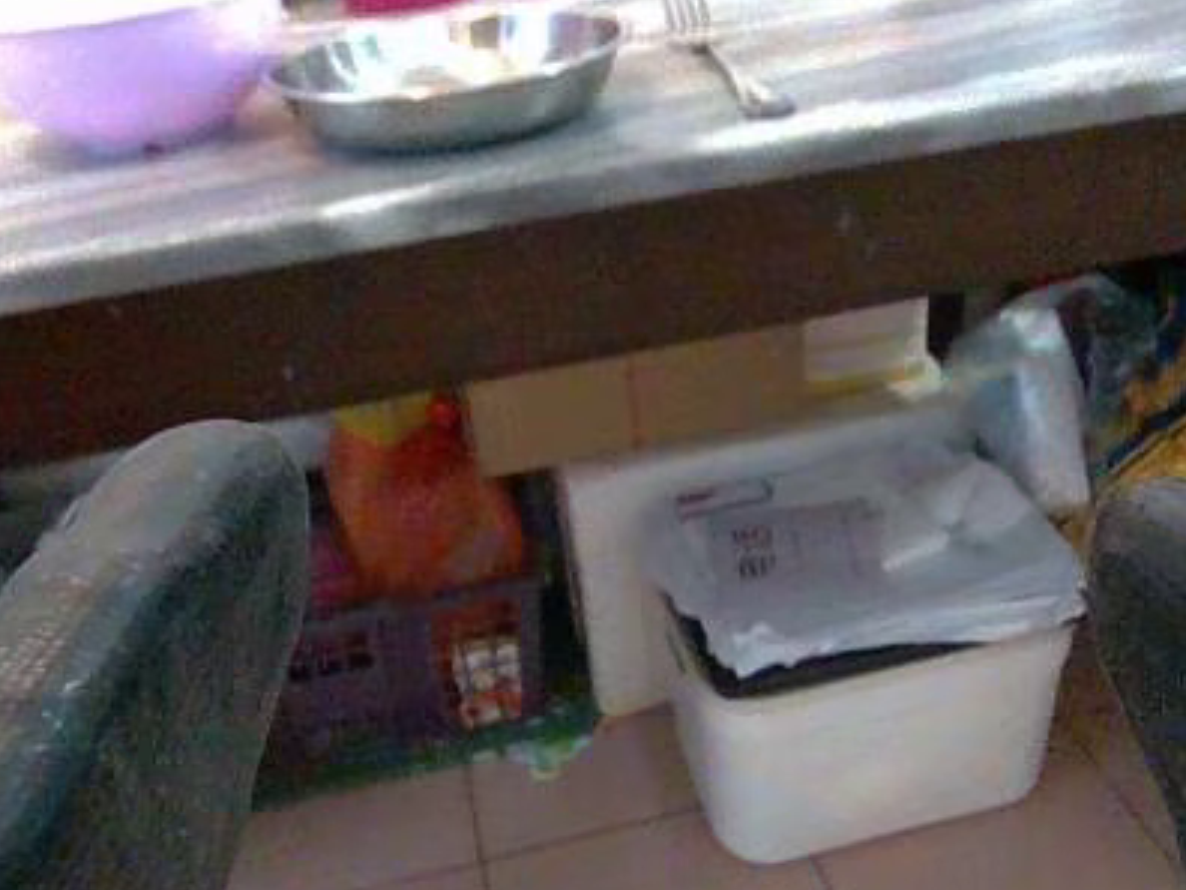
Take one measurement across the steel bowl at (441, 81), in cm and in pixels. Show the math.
Real size ≈ 13.2 cm
Edges: (281, 98), (609, 65)
Size in pixels = √((609 − 281)² + (98 − 65)²) = 330 px
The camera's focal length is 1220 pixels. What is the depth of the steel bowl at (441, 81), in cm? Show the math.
Depth = focal length × real size / size in pixels = 1220 × 13.2 / 330 = 48.8 cm
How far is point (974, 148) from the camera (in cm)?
51.0
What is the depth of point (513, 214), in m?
0.465
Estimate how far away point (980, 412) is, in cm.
110.3
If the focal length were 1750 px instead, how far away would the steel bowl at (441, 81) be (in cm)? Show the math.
Depth = focal length × real size / size in pixels = 1750 × 13.2 / 330 = 70.0 cm
